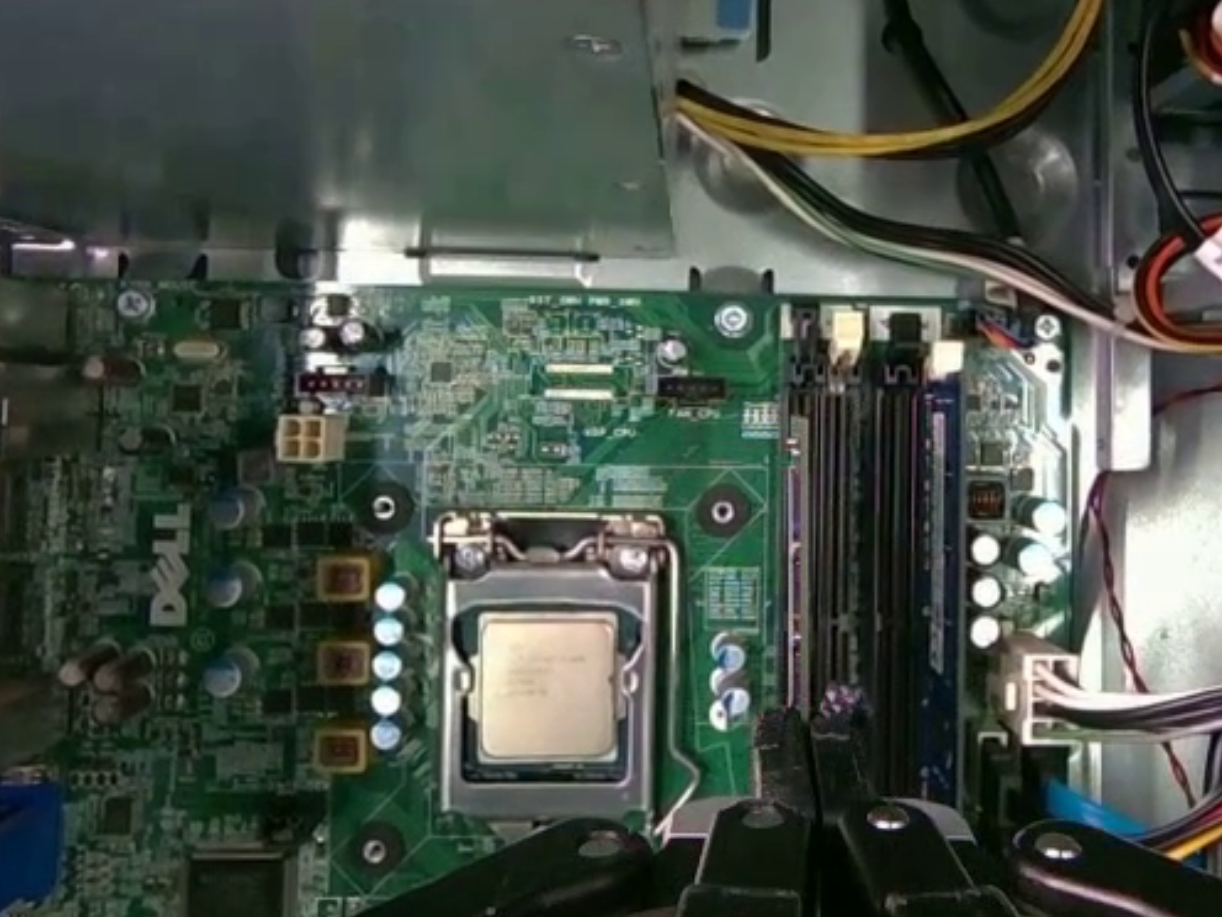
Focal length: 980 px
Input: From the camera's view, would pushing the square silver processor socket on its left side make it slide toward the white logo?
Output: no
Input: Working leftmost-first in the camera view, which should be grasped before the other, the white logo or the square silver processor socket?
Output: the white logo
